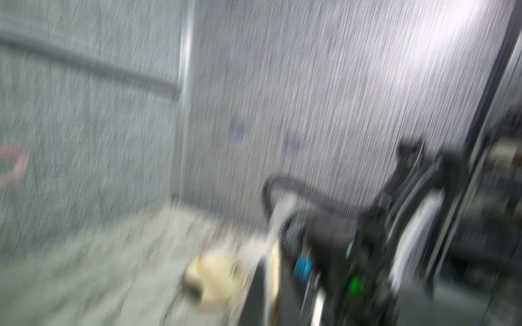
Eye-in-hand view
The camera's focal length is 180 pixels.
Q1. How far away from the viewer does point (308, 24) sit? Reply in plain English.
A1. Looks like 60.5 cm.

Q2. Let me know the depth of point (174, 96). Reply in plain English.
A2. It's 76.0 cm away.

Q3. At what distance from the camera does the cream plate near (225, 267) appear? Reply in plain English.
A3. 49.5 cm.

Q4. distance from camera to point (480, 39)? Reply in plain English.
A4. 48.5 cm from the camera.

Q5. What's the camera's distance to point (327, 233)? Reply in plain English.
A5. The depth is 20.9 cm.

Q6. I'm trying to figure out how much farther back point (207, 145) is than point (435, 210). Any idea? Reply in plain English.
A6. It's 44.8 cm farther away.

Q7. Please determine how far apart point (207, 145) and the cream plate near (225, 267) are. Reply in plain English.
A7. It comes to 46.5 cm.

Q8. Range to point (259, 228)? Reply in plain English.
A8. 75.2 cm.

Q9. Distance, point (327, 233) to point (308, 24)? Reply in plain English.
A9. Just about 65.3 cm.

